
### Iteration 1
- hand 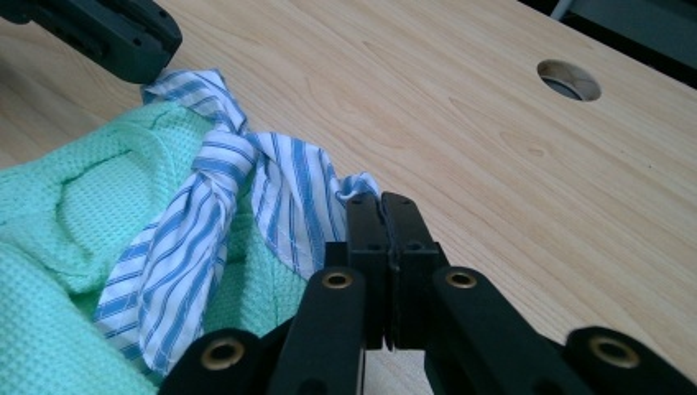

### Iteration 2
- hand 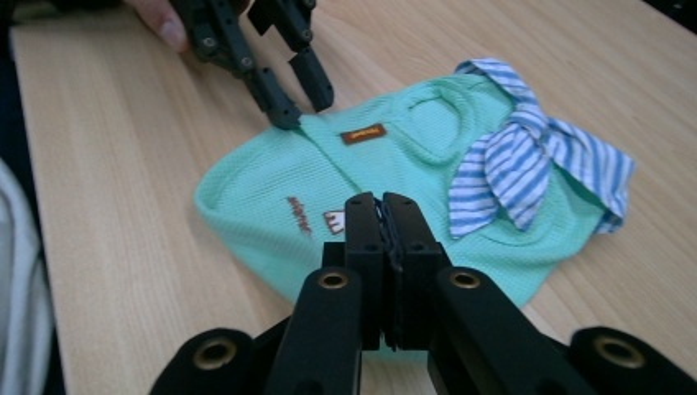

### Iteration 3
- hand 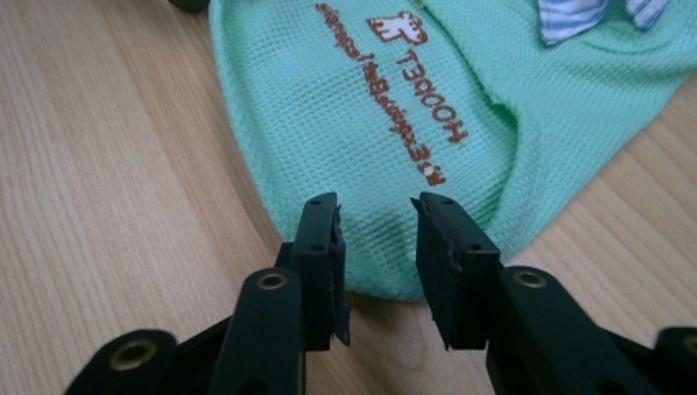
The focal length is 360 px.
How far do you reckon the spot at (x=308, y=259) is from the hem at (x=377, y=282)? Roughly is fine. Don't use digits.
three centimetres
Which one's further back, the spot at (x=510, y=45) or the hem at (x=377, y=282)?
the spot at (x=510, y=45)
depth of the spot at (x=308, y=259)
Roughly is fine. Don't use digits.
seven centimetres
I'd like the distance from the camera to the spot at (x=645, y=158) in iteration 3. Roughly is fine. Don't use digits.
fourteen centimetres
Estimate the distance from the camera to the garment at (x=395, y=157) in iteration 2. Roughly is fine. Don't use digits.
twenty-four centimetres
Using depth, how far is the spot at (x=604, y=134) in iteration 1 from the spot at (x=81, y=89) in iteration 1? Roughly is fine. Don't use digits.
thirty-one centimetres
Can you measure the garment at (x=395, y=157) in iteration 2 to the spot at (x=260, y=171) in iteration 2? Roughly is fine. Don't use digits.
nine centimetres
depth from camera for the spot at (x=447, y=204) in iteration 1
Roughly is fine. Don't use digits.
eighteen centimetres
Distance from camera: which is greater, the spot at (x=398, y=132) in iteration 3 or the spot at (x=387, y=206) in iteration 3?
the spot at (x=398, y=132) in iteration 3
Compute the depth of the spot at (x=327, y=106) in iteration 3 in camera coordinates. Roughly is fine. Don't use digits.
thirteen centimetres
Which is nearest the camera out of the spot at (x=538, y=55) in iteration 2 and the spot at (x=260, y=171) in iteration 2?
the spot at (x=260, y=171) in iteration 2
